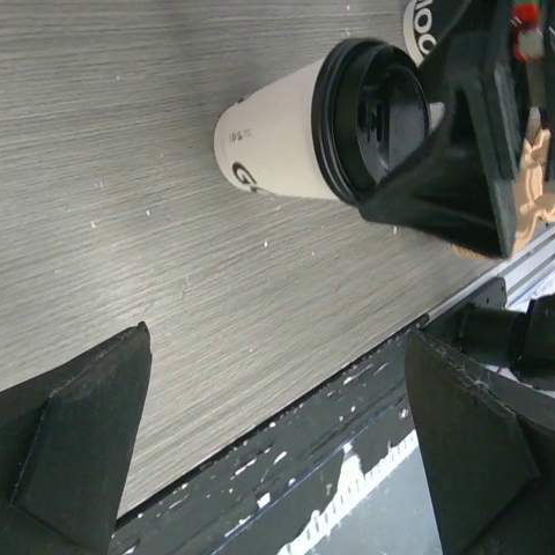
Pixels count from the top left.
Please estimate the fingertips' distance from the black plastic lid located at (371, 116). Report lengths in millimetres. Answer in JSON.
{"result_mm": 147}
